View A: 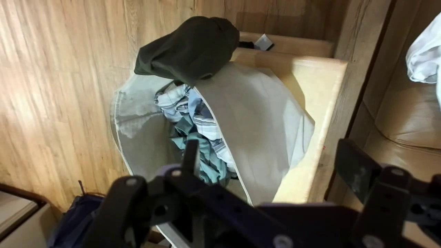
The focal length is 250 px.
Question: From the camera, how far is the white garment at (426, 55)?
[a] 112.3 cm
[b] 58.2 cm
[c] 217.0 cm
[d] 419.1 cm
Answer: [b]

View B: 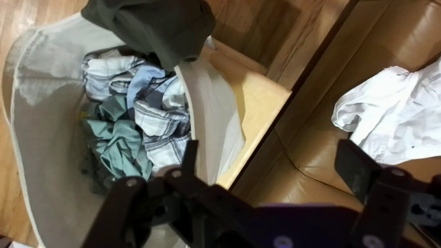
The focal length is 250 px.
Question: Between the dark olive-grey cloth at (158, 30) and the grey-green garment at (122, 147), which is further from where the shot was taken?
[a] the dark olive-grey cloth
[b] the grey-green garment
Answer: [b]

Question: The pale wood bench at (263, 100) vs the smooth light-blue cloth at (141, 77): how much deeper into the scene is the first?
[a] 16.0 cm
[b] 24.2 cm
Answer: [b]

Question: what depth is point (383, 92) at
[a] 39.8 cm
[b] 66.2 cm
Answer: [b]

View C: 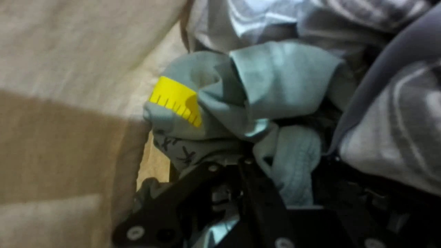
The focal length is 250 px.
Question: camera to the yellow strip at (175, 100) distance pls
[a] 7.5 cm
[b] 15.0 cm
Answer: [b]

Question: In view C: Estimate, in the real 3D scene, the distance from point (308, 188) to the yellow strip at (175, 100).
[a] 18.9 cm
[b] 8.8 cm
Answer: [b]

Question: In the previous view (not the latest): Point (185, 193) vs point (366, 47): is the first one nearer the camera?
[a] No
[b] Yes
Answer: [b]

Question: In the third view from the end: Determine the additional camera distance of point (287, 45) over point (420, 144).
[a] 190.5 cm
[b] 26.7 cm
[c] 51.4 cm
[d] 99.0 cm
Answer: [b]

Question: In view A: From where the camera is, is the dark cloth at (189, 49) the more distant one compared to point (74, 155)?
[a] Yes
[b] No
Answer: [b]

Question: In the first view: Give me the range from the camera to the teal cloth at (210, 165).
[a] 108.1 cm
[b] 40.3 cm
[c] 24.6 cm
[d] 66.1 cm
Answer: [d]

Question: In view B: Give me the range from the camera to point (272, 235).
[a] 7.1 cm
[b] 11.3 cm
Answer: [a]

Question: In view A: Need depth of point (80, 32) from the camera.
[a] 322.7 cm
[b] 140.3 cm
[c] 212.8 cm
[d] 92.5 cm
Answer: [b]

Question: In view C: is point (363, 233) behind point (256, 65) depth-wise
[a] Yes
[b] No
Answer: [b]

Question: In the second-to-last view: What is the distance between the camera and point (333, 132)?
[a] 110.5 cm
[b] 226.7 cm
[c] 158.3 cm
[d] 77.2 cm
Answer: [d]

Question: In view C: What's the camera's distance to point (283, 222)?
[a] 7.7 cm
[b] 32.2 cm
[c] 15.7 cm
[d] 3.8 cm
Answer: [a]

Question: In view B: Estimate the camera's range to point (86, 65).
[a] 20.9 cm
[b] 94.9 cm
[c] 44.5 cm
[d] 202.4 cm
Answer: [c]

